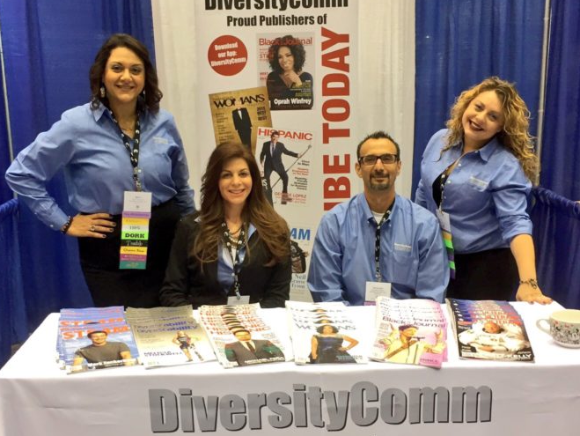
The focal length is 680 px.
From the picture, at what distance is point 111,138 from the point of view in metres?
2.66

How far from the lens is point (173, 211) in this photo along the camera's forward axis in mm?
2815

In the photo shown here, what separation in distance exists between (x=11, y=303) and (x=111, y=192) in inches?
53.1

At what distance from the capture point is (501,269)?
8.92 ft

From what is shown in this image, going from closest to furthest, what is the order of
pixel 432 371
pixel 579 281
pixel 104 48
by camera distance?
pixel 432 371 < pixel 104 48 < pixel 579 281

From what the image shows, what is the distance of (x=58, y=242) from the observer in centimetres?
385

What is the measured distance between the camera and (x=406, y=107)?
3872mm

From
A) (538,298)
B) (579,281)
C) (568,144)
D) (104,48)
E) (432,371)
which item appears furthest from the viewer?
(568,144)

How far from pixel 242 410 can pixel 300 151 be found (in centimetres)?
238

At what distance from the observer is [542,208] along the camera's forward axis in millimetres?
3783

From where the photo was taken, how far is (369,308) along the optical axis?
79.2 inches

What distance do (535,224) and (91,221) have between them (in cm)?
245

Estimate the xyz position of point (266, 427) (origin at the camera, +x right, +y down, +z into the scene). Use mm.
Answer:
(-58, 508, 1640)

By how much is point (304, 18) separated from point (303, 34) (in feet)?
0.27

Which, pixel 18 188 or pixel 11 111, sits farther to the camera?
pixel 11 111

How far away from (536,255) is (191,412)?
2742 mm

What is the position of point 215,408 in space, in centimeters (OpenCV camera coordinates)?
(-18, 46, 162)

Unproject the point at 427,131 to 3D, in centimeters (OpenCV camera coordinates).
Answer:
(78, -49, 394)

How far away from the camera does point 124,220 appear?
2.59 m

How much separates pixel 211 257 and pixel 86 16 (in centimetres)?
210

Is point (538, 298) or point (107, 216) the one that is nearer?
point (538, 298)

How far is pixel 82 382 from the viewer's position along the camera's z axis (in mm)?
1590

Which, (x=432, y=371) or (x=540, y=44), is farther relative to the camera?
(x=540, y=44)
